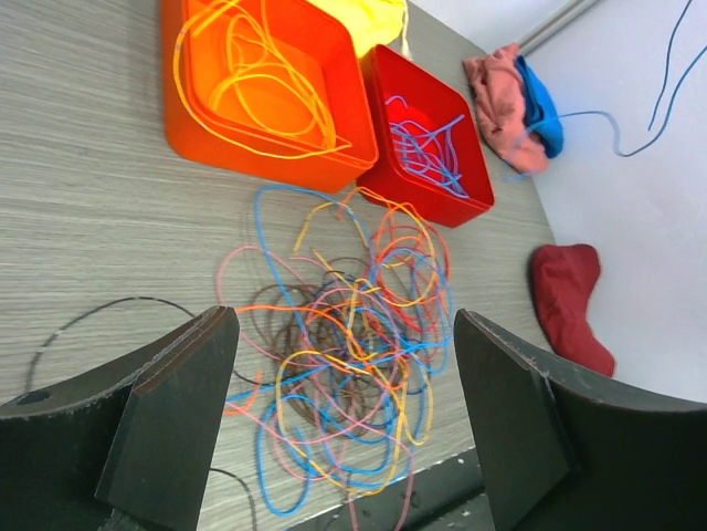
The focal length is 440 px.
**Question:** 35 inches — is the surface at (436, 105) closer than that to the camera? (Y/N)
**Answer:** Y

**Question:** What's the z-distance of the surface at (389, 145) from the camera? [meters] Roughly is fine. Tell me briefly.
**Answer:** Seen from the camera, the surface at (389, 145) lies at a depth of 0.44 meters.

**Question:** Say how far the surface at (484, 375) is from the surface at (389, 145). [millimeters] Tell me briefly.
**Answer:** The 3D distance between the surface at (484, 375) and the surface at (389, 145) comes to 360 millimeters.

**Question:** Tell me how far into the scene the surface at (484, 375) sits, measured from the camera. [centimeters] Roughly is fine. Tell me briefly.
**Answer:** The surface at (484, 375) has a depth from the camera of 12 centimeters.

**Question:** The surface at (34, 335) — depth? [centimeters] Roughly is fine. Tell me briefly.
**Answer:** Looking through the camera, the surface at (34, 335) is about 24 centimeters away.

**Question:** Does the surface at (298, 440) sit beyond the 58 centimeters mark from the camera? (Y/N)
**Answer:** N

